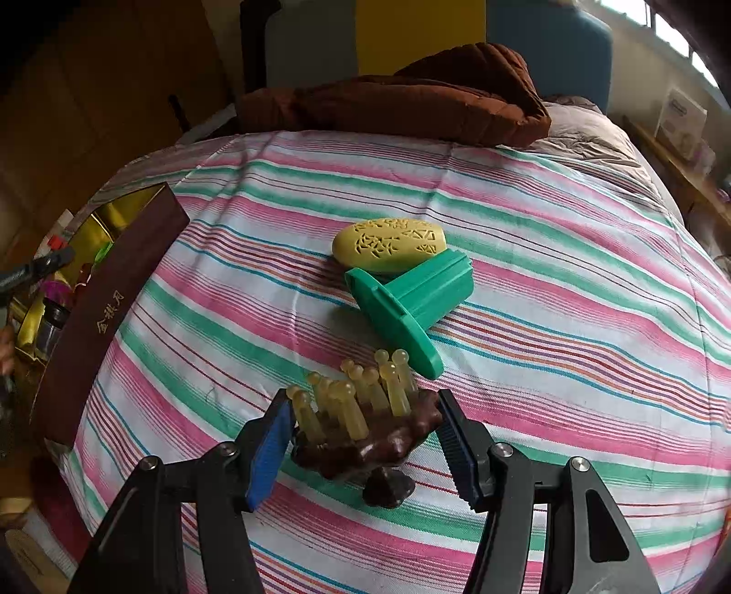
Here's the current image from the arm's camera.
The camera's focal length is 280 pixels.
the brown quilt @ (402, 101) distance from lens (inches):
9.9
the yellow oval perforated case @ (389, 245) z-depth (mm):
167
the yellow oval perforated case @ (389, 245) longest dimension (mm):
74
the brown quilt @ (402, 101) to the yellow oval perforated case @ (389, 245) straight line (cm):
22.6
